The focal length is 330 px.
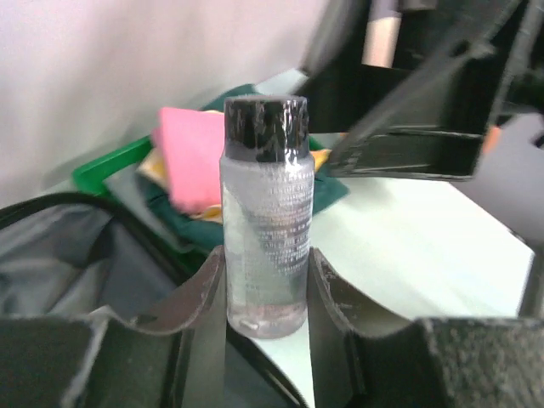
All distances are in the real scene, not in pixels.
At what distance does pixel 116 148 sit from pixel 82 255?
0.21 m

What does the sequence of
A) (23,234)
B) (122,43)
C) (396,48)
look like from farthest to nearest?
(122,43), (23,234), (396,48)

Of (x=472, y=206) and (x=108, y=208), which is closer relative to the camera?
(x=108, y=208)

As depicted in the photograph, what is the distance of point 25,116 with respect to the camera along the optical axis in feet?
1.26

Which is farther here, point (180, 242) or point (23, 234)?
point (180, 242)

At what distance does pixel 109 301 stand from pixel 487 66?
42.3 centimetres

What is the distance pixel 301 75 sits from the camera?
0.84m

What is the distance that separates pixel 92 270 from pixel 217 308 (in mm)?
395

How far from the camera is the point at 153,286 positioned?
37.1 centimetres

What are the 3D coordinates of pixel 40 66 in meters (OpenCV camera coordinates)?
(-0.254, -0.152, 0.357)

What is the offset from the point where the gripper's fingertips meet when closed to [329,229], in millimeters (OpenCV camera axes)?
(99, 24, 446)

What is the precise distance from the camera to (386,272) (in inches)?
22.81

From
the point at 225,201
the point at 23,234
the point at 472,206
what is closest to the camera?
the point at 225,201

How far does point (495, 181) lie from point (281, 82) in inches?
21.70

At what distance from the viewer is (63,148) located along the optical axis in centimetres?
46.0

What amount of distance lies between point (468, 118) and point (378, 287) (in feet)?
1.43

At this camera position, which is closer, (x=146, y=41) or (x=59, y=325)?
(x=59, y=325)

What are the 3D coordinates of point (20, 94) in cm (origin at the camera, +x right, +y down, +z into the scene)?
(-27.9, -12.3, 36.1)

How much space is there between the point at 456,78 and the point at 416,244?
0.52m

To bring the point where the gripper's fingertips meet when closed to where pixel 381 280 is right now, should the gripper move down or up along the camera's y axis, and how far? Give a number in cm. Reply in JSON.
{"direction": "down", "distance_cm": 10.9}

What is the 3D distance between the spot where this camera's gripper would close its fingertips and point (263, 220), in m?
0.04

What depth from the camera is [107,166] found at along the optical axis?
1.587ft

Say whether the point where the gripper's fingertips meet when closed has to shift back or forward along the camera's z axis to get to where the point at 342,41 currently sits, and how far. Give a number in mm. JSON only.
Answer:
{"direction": "forward", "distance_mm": 87}

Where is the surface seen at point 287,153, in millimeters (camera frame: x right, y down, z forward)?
(4, -17, 107)

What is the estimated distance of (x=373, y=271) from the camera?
1.879ft

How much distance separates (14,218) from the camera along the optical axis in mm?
348

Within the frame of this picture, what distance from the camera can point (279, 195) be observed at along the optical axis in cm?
10.9
